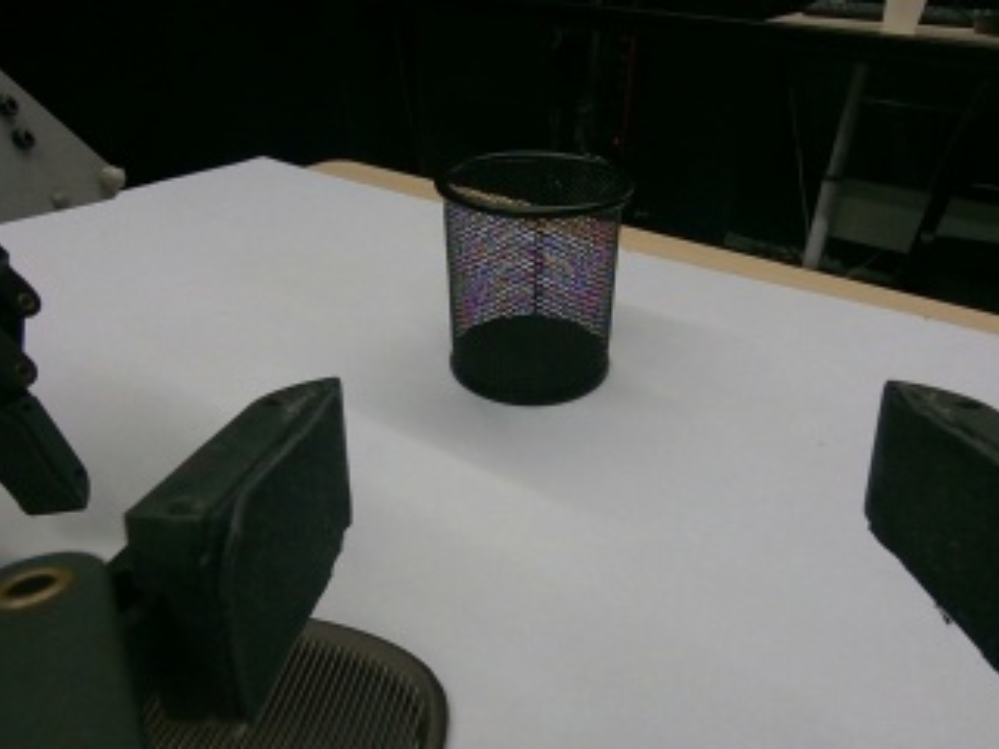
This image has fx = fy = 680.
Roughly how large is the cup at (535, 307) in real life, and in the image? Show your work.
Actual span ≈ 12.6 cm
Opposite edges: (535, 154), (535, 404)
Apparent span = 404 - 154 = 250 px
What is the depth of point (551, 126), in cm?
166.3
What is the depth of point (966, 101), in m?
1.678
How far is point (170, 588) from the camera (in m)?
0.064
